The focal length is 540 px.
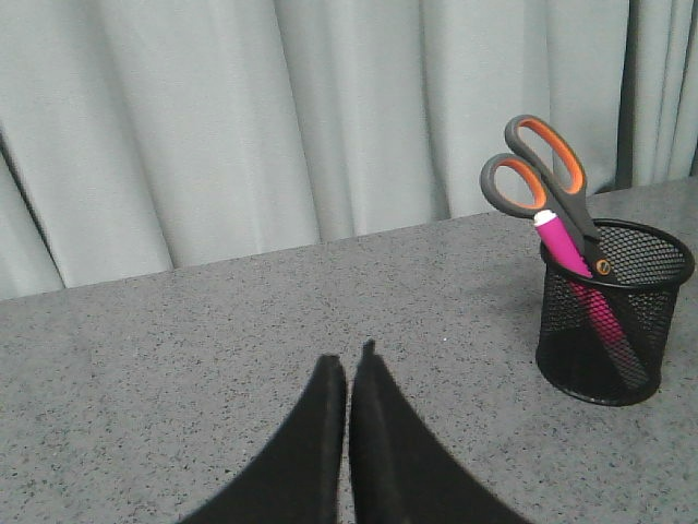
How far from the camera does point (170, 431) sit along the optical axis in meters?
0.373

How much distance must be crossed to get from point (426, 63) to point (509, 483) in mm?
409

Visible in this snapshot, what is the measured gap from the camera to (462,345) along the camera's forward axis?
1.397 feet

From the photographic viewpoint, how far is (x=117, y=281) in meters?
0.557

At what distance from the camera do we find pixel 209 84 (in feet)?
1.683

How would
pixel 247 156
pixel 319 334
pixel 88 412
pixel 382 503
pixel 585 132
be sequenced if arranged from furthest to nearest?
1. pixel 585 132
2. pixel 247 156
3. pixel 319 334
4. pixel 88 412
5. pixel 382 503

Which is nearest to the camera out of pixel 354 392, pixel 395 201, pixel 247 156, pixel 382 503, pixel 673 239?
pixel 382 503

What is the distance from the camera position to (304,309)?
0.485 metres

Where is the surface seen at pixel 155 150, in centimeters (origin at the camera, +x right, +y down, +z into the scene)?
(-19.6, -9.1, 54.4)

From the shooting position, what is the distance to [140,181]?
532 millimetres

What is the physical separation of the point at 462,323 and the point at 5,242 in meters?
0.433

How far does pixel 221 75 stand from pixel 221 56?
22 millimetres

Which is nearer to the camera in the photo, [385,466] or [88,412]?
[385,466]

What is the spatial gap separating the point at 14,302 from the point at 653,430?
558 mm

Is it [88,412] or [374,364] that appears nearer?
[374,364]

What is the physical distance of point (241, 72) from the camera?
0.480m

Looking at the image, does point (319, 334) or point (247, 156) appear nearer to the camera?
point (319, 334)

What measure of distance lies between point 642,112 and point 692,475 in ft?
1.467

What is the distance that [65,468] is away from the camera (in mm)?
352

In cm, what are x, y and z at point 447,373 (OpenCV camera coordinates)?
(7.3, 9.9, 39.9)

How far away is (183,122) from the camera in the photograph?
53.4 cm

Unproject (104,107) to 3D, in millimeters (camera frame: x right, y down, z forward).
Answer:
(-221, -119, 487)

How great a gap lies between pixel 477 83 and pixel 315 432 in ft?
1.735
